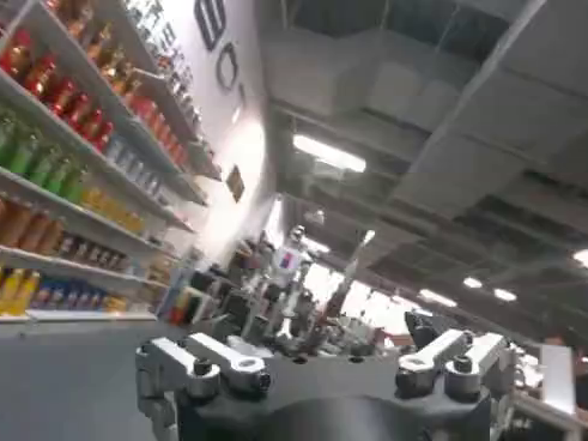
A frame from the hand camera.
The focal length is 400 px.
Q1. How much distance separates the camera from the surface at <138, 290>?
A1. About 4435 millimeters from the camera.

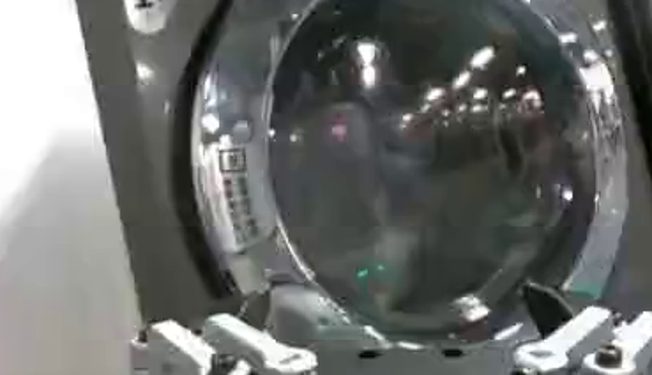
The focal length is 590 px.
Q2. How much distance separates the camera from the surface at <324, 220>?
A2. About 670 millimeters from the camera.

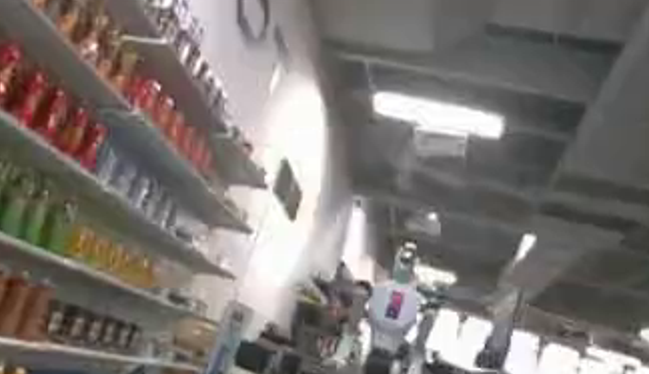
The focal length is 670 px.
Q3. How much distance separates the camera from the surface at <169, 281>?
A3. About 4371 millimeters from the camera.

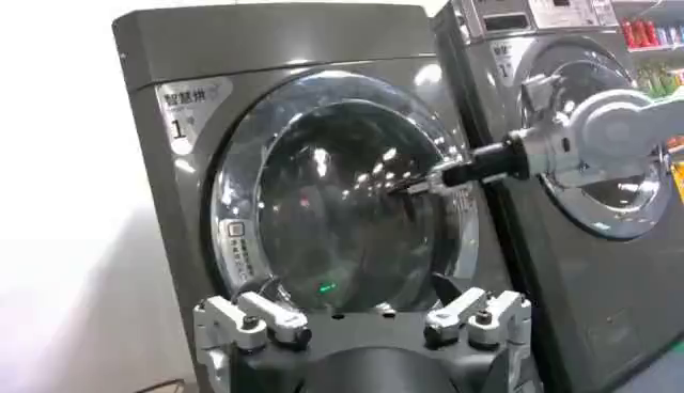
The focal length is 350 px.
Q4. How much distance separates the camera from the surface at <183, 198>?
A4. About 575 millimeters from the camera.

